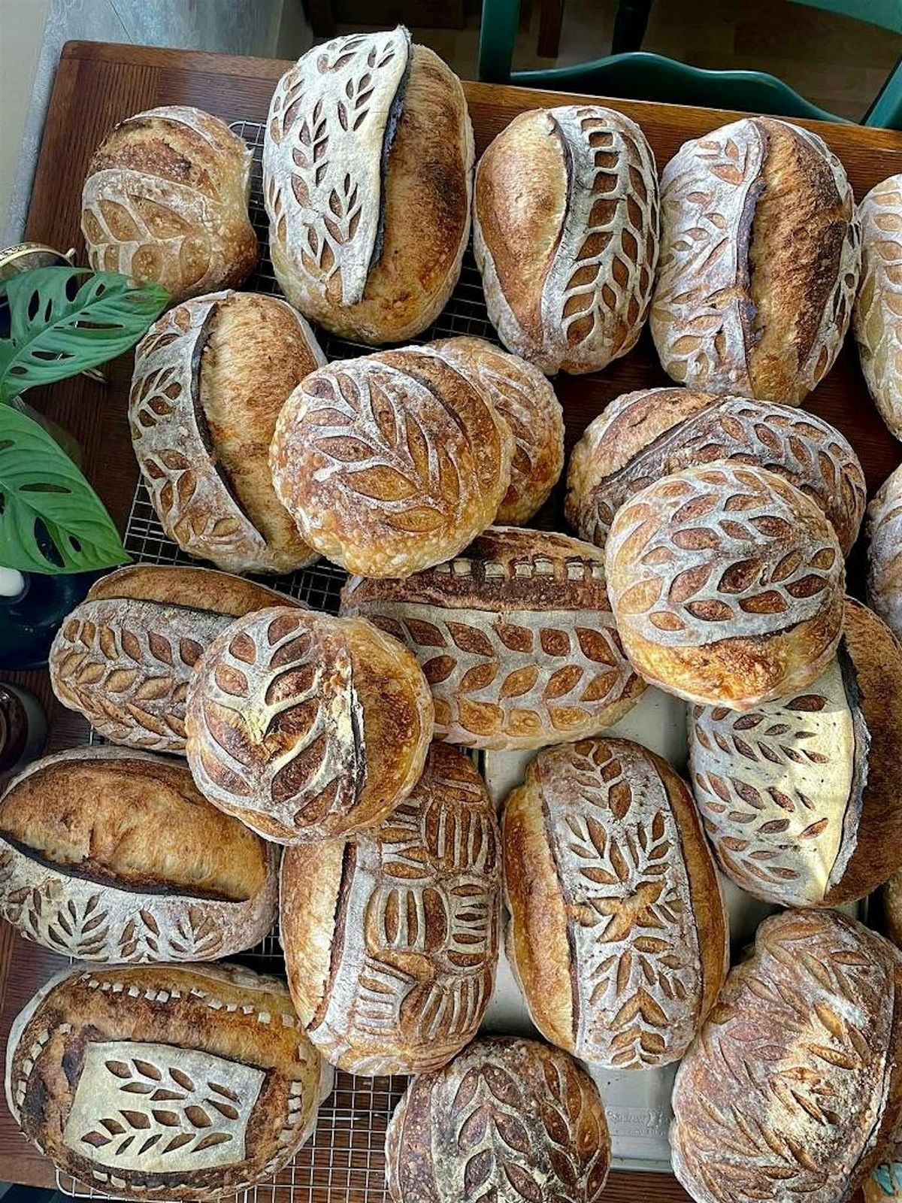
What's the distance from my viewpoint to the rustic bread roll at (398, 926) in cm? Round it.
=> Its depth is about 101 cm.
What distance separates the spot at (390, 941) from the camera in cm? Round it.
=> 101 cm from the camera.
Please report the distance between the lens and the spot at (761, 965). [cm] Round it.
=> I'd say 108 cm.
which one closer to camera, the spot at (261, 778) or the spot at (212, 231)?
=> The spot at (261, 778), it seems.
